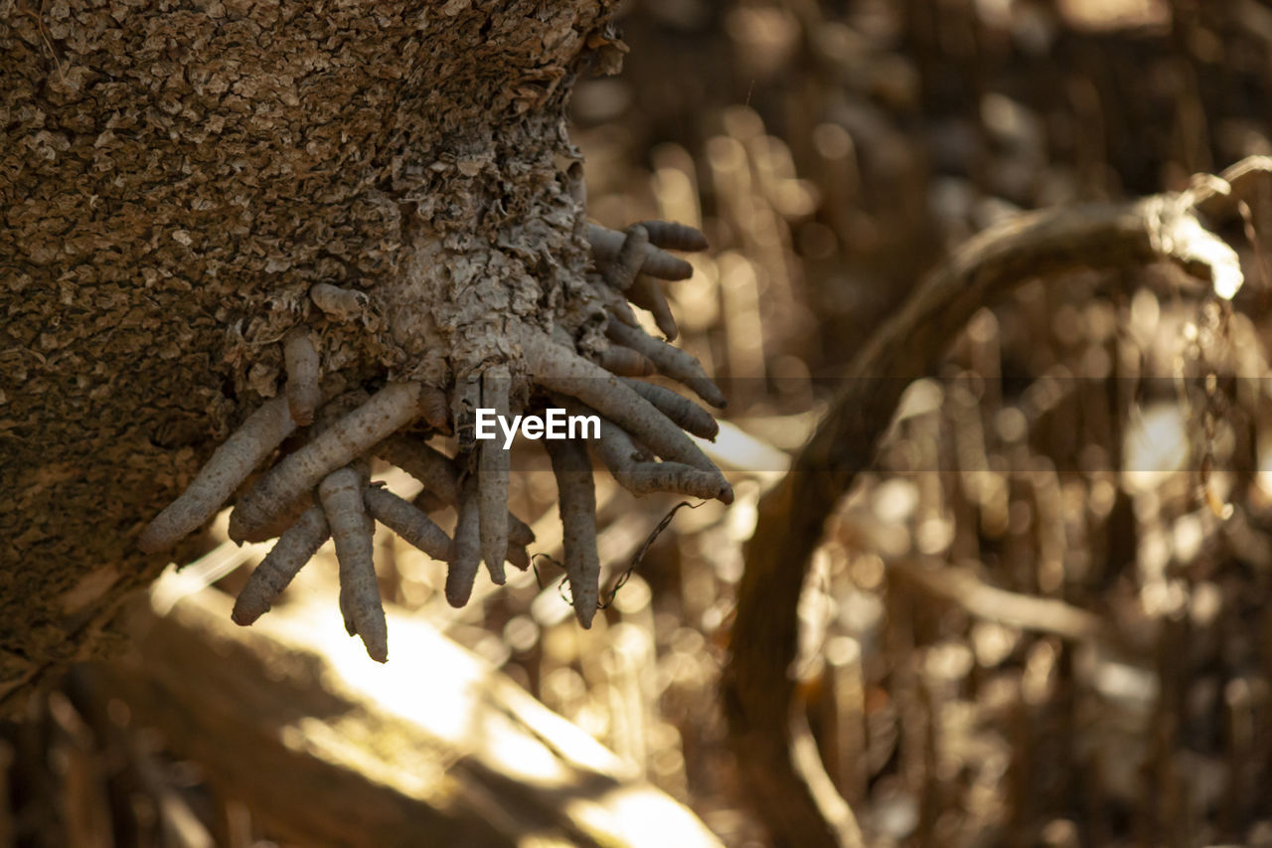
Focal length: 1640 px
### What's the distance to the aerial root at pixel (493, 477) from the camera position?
Approx. 20.3 inches

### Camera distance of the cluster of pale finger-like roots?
Approx. 21.3 inches

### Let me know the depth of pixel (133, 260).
Approx. 20.9 inches

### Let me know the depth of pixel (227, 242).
Approx. 20.9 inches

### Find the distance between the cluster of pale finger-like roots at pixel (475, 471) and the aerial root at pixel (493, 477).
Approx. 1.0 inches

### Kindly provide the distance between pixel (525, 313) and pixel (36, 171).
Approx. 6.3 inches

